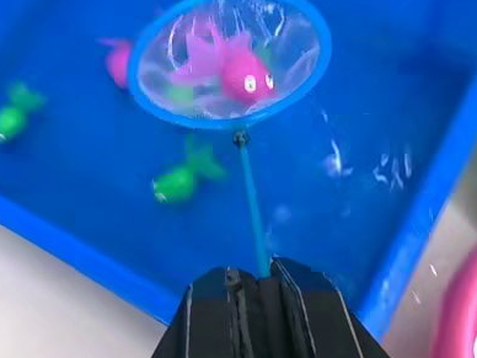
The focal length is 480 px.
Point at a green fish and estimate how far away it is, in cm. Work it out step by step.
Location: (173, 187)
Edges: (154, 188), (211, 153)
Apparent size = sqrt((211 - 154)^2 + (188 - 153)^2) = 67 px
Actual size: about 3.4 cm
Depth = focal length * actual size / apparent size = 480 * 3.4 / 67 = 24.4 cm
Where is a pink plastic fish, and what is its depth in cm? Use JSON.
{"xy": [228, 60], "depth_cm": 18.8}
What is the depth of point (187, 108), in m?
0.188
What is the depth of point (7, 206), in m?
0.205
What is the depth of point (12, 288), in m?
0.266
